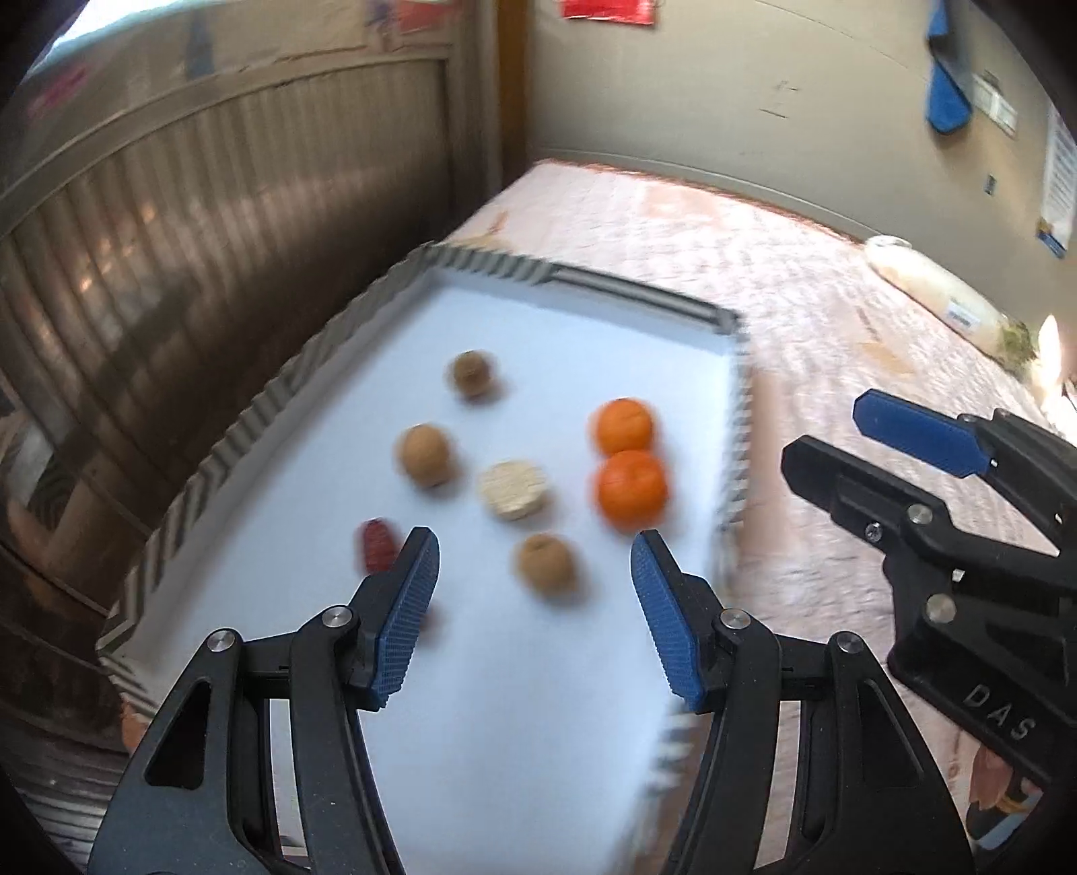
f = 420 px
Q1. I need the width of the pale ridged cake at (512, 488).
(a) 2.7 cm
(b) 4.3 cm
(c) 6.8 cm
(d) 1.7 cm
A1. a

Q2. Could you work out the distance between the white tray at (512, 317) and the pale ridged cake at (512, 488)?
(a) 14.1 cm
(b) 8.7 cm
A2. a

